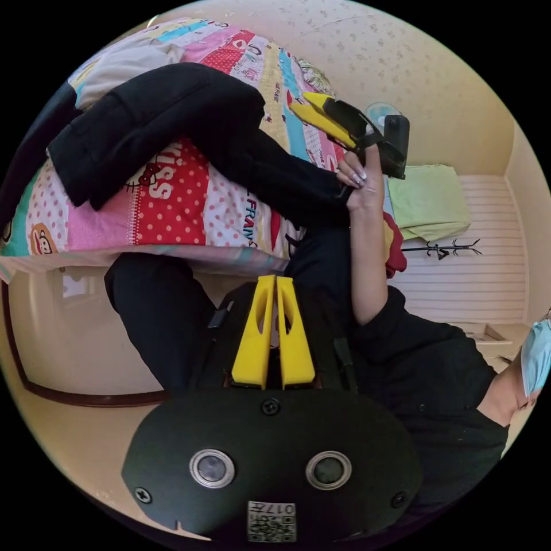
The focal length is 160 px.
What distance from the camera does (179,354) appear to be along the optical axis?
20.1 centimetres

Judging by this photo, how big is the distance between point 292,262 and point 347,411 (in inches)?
13.73

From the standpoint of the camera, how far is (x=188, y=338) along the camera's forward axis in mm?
215

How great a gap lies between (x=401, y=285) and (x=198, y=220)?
8.299 ft

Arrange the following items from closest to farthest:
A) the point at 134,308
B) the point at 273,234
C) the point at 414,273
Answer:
the point at 134,308 < the point at 273,234 < the point at 414,273

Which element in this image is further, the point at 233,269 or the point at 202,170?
the point at 233,269

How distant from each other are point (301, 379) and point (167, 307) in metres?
0.23

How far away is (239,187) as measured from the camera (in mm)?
265

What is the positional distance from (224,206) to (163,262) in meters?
0.14

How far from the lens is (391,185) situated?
1529 millimetres

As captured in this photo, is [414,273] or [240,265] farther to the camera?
[414,273]

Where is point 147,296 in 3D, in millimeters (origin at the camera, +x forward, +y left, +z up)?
(192, 192, -21)

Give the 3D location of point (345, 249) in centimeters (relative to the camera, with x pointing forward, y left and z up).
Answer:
(33.0, -14.5, 6.9)

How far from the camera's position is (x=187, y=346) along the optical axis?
20.9 centimetres

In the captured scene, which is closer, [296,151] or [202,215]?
[202,215]

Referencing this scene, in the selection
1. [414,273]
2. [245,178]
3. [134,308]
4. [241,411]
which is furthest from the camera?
[414,273]

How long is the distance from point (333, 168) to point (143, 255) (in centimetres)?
67.7

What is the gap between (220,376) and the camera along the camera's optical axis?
0.06 meters

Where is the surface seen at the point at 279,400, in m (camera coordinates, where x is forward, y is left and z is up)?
(0.048, 0.000, -0.041)

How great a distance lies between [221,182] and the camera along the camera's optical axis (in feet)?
0.79

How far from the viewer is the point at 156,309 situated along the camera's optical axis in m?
0.20

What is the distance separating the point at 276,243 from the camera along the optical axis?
34.5cm

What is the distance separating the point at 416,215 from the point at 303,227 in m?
1.97
